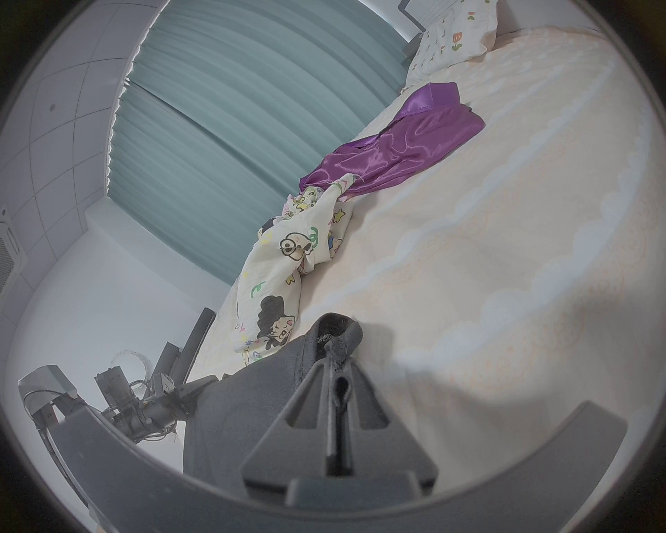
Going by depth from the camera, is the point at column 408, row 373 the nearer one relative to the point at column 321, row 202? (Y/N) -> Y
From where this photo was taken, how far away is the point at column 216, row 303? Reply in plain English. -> Roughly 2.177 m.
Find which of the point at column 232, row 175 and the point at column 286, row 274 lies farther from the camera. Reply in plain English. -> I'd go with the point at column 232, row 175.
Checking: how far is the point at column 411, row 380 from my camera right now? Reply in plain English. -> It's roughly 0.074 m from the lens.
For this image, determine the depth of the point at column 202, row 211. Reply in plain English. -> Estimated at 1.642 m.
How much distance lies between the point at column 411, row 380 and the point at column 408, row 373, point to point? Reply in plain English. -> approx 0.004 m
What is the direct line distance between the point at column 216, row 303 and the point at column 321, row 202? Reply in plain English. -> roughly 2.608 m
